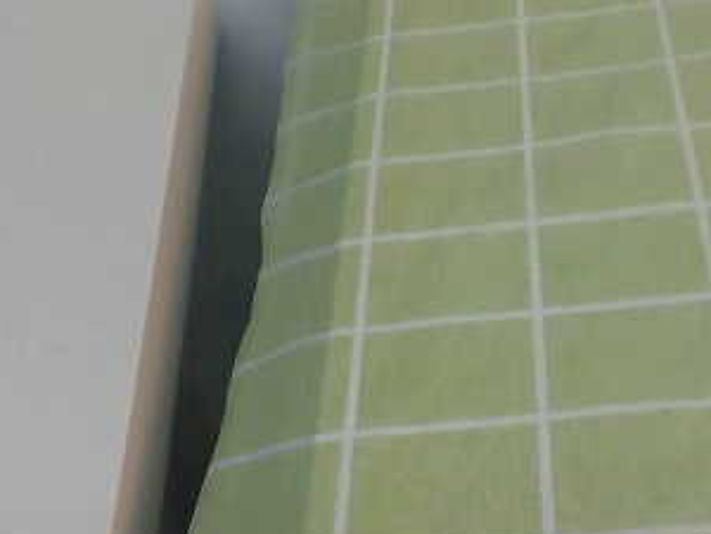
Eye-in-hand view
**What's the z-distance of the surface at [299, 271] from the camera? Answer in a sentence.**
The range from the camera to the surface at [299, 271] is 437 mm.

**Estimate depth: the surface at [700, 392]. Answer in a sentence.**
The camera is separated from the surface at [700, 392] by 362 mm.

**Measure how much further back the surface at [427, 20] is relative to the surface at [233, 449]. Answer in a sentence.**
The additional distance from the camera to the surface at [427, 20], beyond the surface at [233, 449], is 167 mm.

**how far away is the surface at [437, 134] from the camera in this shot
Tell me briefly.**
The surface at [437, 134] sits 482 mm from the camera.

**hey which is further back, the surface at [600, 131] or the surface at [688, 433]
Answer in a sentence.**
Between the surface at [600, 131] and the surface at [688, 433], the greater distance from the camera belongs to the surface at [600, 131].

